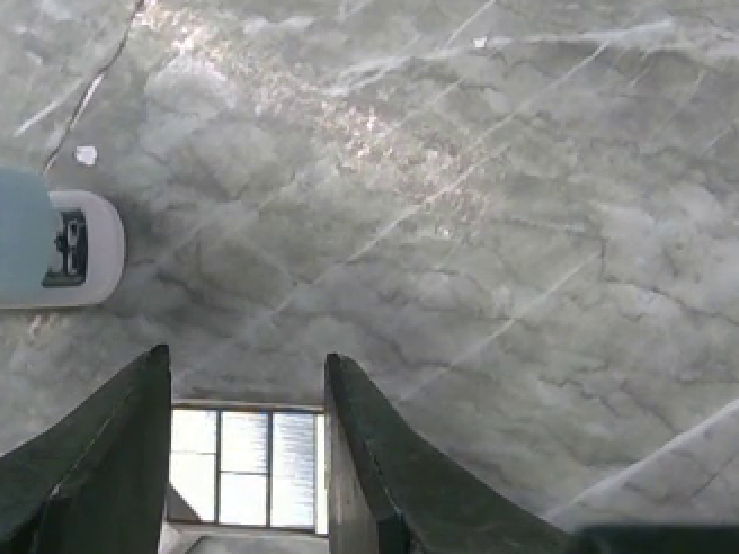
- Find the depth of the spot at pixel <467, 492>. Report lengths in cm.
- 9.1 centimeters
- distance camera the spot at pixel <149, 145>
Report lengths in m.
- 0.227 meters
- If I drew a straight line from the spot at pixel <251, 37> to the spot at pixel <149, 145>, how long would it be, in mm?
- 38 millimeters
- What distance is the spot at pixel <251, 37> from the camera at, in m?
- 0.224 meters
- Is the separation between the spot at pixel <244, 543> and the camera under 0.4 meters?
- Yes
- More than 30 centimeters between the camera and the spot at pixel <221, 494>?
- No
